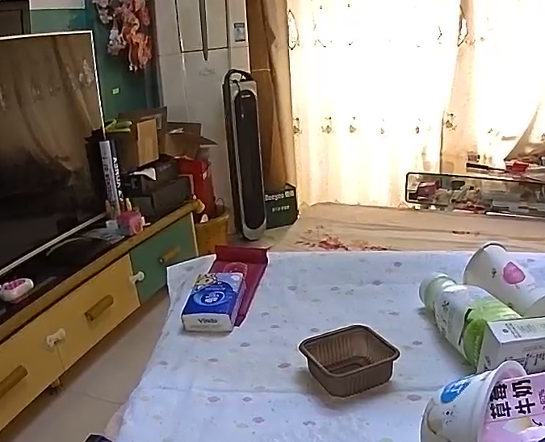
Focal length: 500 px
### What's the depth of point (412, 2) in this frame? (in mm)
Around 2613 mm

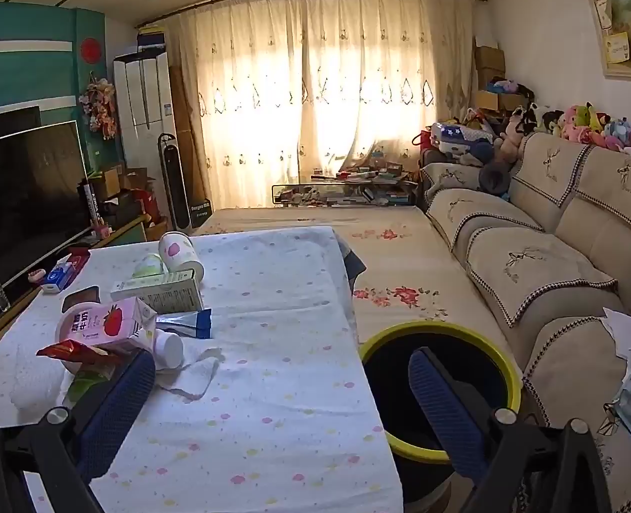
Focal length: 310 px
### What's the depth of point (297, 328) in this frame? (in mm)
Around 371 mm

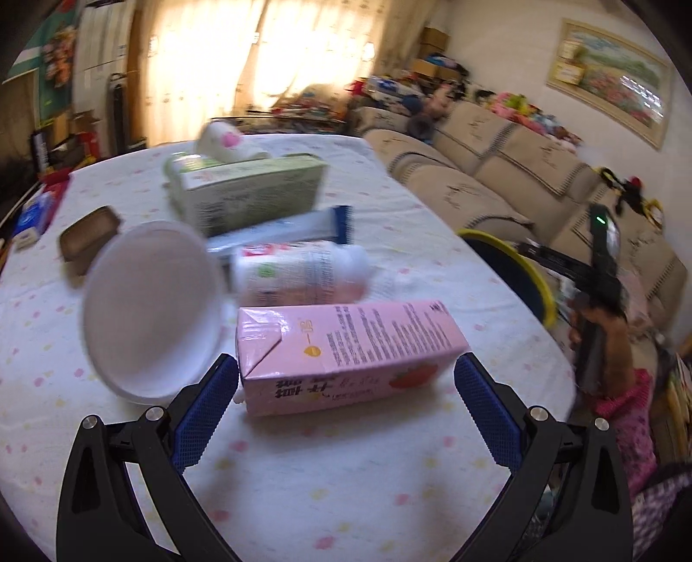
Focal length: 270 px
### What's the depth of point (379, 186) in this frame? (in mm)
Around 381 mm

